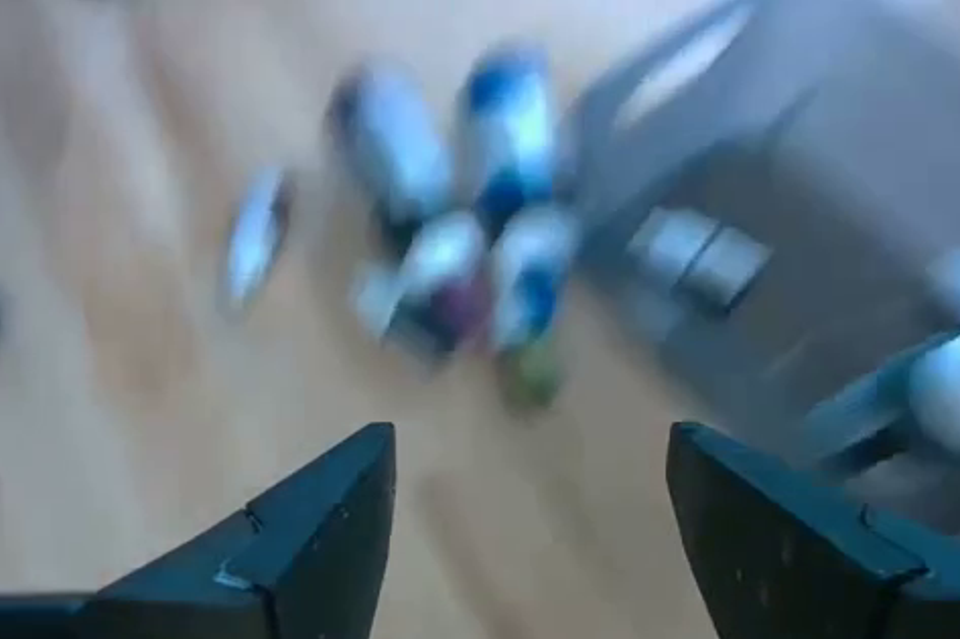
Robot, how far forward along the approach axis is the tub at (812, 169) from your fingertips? approx. 0.207 metres
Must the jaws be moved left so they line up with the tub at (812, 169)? nope
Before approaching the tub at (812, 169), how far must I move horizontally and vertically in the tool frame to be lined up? right 0.135 metres, up 0.027 metres
